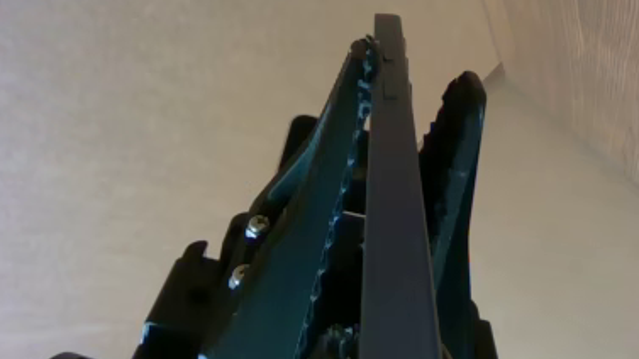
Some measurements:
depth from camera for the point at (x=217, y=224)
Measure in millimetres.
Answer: 734 millimetres or so.
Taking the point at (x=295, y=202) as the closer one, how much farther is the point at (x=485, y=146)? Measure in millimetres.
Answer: It's 865 millimetres deeper.
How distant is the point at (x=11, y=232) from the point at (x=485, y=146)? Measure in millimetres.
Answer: Approximately 744 millimetres.
